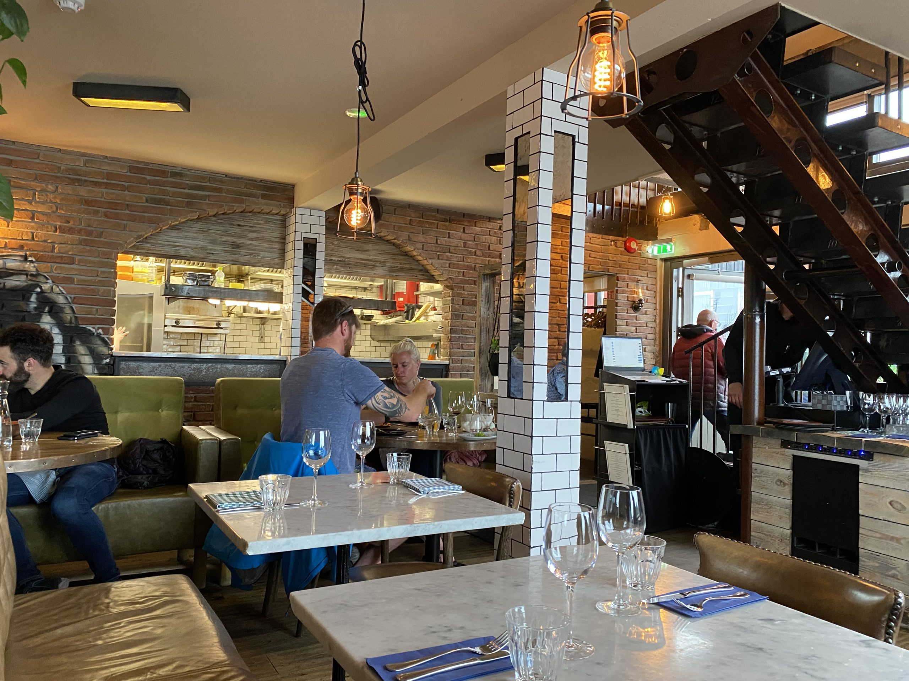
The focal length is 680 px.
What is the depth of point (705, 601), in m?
1.334
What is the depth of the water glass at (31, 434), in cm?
292.6
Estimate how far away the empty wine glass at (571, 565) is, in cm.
117.9
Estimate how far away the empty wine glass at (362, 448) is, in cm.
238.3
